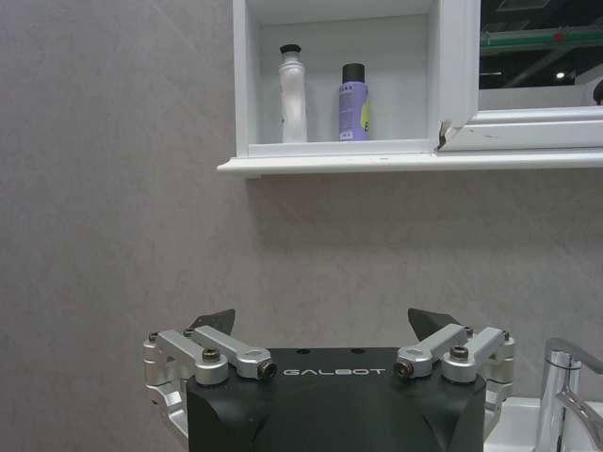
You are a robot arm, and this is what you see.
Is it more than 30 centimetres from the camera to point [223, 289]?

Yes

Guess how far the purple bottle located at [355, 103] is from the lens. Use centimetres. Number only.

54.8

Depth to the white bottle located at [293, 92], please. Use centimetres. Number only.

54.4

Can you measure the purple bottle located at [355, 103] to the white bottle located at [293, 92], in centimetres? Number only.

9.3

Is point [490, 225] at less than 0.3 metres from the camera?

No

